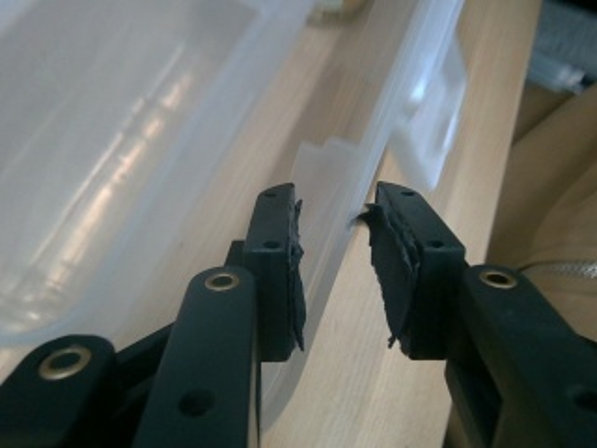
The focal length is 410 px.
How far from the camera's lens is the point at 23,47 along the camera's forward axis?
0.741ft

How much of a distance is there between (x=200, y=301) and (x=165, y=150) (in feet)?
0.550

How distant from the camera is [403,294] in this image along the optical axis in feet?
0.268

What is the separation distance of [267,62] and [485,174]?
152 mm

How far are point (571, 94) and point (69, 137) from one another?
1.147 feet

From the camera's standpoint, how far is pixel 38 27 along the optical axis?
0.232m

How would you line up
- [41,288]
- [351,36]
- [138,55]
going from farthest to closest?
[351,36] > [138,55] > [41,288]

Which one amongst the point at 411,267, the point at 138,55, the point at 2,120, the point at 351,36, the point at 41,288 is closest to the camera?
the point at 411,267

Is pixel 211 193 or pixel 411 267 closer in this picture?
pixel 411 267

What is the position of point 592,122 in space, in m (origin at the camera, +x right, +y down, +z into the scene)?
(0.194, -0.067, 0.262)

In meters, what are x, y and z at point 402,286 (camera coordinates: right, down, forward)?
(0.021, 0.013, 0.083)

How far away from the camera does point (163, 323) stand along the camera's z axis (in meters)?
0.190

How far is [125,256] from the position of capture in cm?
19.8

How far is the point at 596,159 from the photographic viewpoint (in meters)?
0.236

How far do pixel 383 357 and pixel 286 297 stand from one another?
142 mm

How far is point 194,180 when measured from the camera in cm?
21.6

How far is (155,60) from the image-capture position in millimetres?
236

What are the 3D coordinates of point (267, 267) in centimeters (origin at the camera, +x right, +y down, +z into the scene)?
(-0.6, 0.8, 7.9)

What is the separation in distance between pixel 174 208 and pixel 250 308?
6.09 inches

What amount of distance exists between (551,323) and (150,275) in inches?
6.91

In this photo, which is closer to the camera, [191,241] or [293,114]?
[191,241]

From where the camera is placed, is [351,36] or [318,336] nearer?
[318,336]

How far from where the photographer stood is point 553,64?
1153 mm
